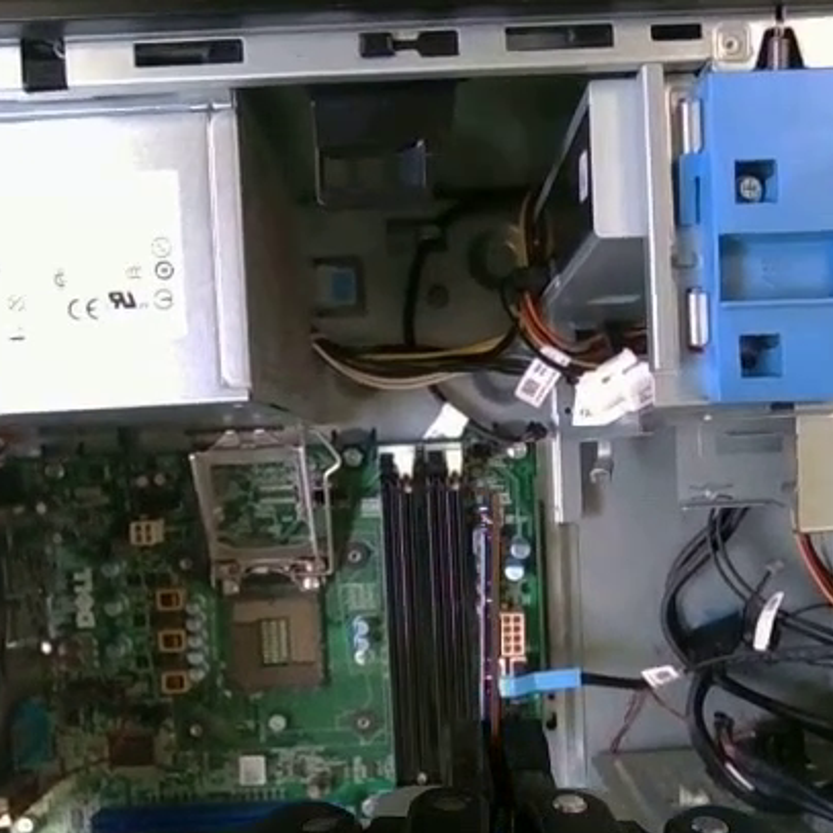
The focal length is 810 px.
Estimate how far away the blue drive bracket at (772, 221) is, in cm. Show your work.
True size ≈ 8.1 cm
Edges: (768, 73), (777, 400)
Apparent size = √((777 − 768)² + (400 − 73)²) = 327 px
Depth = focal length × true size ÷ apparent size = 810 × 8.1 ÷ 327 = 20.1 cm
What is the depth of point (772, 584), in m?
0.375
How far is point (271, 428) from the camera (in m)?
0.328
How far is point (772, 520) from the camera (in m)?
0.367
